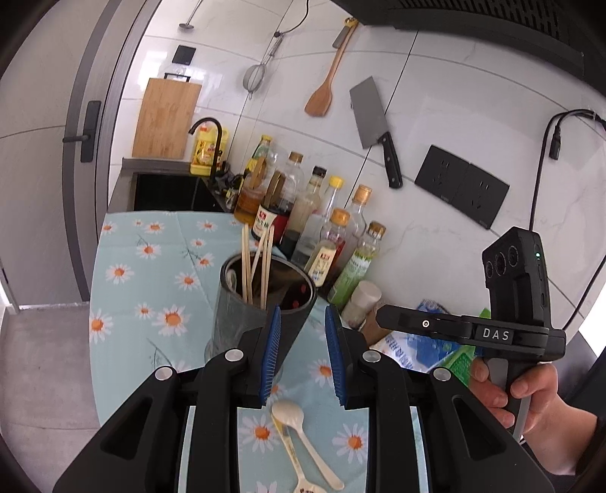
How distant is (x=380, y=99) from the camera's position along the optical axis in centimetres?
43.7

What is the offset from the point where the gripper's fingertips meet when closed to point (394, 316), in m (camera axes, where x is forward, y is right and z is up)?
(0.037, 0.070, -0.014)

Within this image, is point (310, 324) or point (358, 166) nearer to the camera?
point (310, 324)

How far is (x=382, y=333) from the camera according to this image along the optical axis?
1.331ft

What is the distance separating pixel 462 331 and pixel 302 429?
24.0 centimetres

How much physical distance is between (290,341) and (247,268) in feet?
0.320

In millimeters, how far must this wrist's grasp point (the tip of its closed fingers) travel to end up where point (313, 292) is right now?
123

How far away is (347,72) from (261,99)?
47.1 centimetres

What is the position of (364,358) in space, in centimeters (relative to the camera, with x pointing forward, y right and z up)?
(7.7, 2.1, -3.8)

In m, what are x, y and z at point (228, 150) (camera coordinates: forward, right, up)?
(1.038, -0.376, 0.511)

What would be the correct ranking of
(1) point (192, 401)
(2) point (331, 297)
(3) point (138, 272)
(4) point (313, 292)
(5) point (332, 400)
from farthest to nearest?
(2) point (331, 297)
(3) point (138, 272)
(5) point (332, 400)
(4) point (313, 292)
(1) point (192, 401)

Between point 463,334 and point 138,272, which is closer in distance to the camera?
point 463,334

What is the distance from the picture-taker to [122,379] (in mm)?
202

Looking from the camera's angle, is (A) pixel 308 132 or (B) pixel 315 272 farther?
(A) pixel 308 132

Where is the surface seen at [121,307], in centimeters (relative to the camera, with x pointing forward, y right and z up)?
(29.1, -30.2, -8.8)

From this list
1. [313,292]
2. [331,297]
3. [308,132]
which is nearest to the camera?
[313,292]

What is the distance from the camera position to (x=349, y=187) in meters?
0.533

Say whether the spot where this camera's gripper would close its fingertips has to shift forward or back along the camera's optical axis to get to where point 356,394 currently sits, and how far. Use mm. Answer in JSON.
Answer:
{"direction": "back", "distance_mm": 67}

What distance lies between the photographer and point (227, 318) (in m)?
0.221

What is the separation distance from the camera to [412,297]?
1.411ft

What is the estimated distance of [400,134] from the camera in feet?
1.372

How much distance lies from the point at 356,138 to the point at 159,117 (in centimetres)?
84.0

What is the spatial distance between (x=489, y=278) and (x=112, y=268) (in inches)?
23.14

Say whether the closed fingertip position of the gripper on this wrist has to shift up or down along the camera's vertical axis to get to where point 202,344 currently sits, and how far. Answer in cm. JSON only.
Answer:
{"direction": "down", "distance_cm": 10.4}

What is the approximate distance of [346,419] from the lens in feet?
0.922

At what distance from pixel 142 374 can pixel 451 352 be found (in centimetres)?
47.0

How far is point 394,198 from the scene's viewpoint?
448mm
